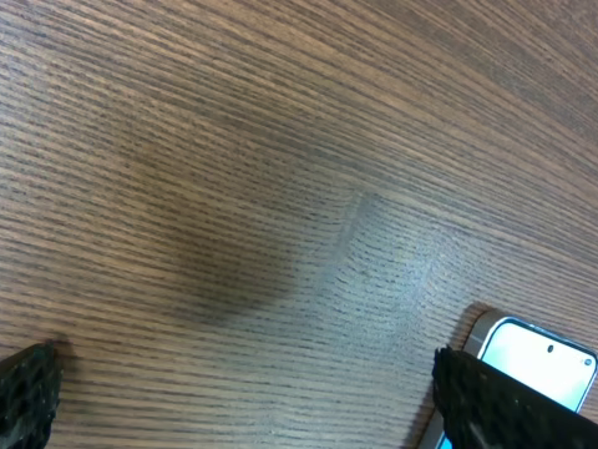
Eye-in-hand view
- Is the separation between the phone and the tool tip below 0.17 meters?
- Yes.
